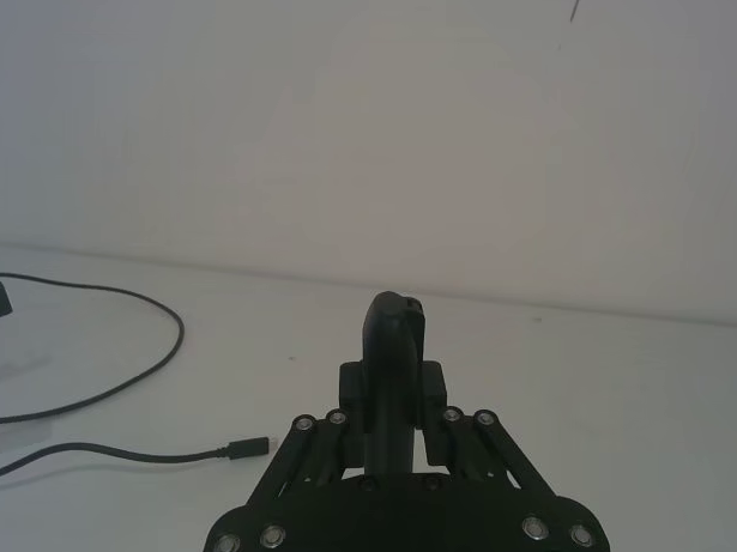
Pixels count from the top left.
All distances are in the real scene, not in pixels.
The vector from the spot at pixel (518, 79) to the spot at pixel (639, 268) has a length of ten inches.
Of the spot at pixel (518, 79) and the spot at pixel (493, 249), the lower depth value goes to the spot at pixel (518, 79).
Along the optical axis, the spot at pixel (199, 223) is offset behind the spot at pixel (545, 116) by five inches.
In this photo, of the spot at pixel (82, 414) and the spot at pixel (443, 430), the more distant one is the spot at pixel (82, 414).
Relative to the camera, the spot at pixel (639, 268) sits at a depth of twenty inches.
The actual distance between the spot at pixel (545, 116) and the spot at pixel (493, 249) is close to six inches.
